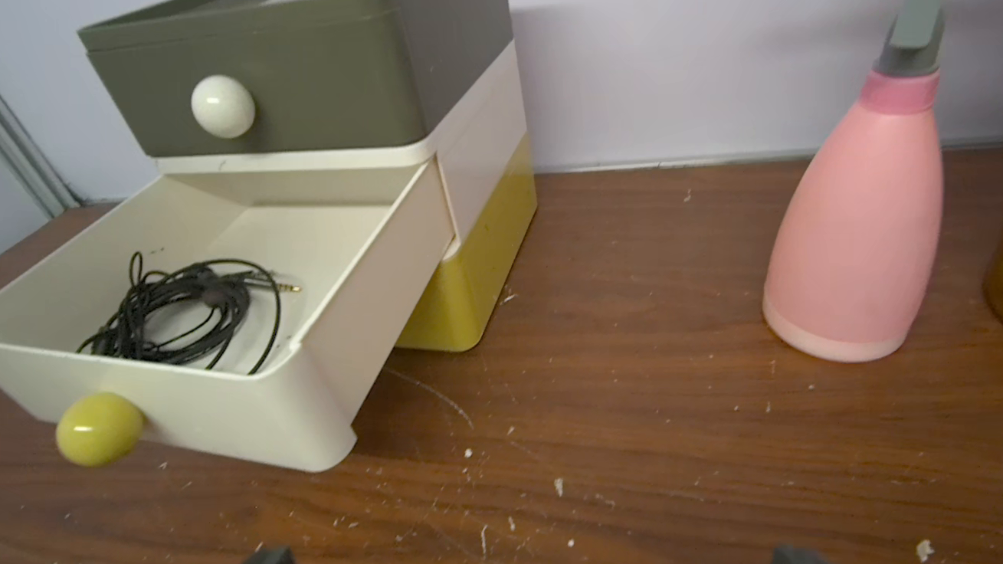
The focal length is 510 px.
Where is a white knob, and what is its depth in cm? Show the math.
Pixel: (223, 106)
Opposite edges: (202, 127), (243, 86)
Span in pixels = √((243 - 202)² + (127 - 86)²) = 58 px
Physical span ≈ 3.0 cm
Distance = focal length · physical span / span in pixels = 510 · 3.0 / 58 = 26.4 cm
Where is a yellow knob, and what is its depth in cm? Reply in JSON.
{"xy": [100, 426], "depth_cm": 22.0}
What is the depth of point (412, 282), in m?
0.288
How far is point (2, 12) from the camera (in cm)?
58.7
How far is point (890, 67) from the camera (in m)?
0.243
